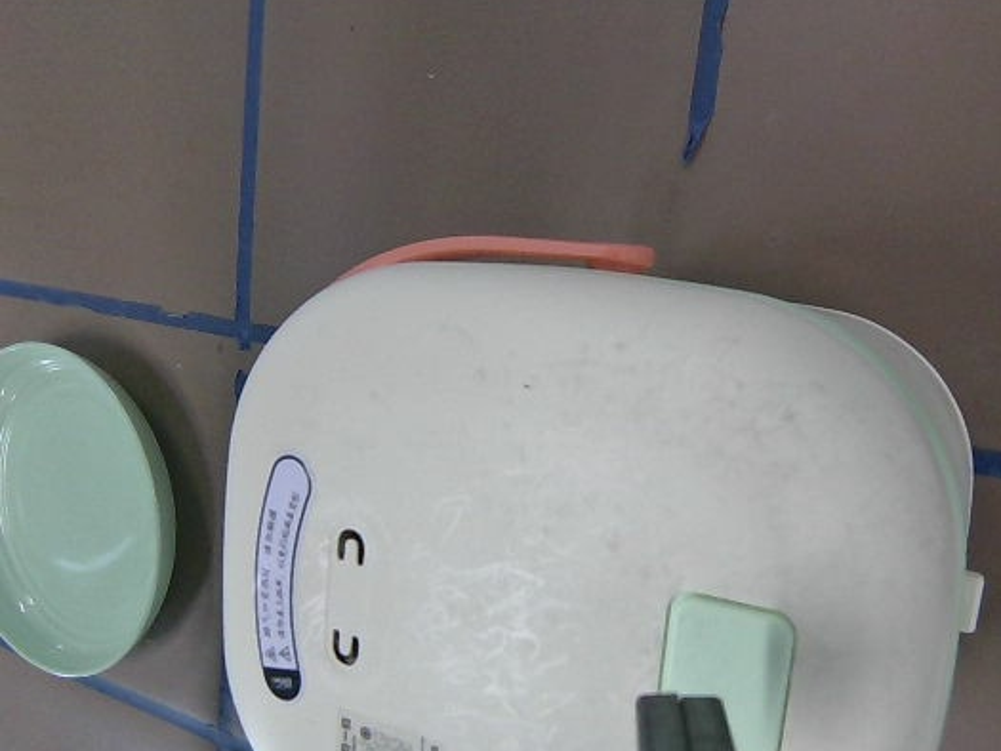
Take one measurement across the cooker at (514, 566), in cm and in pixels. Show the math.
Physical size ~ 18.2 cm
Edge pixels: (224, 566), (965, 566)
Size in the image = 965 - 224 = 741 px
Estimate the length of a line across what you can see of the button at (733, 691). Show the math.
Physical size ~ 2.6 cm
Edge pixels: (660, 679), (788, 700)
Size in the image = sqrt((788 - 660)**2 + (700 - 679)**2) = 130 px
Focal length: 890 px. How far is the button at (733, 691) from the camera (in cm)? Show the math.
Depth = focal length * physical size / size in the image = 890 * 2.6 / 130 = 17.8 cm
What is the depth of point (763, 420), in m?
0.17
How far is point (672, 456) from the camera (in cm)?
17.7
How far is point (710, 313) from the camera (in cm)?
18.4
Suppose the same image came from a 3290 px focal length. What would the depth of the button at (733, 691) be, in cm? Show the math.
Depth = focal length * physical size / size in the image = 3290 * 2.6 / 130 = 65.8 cm
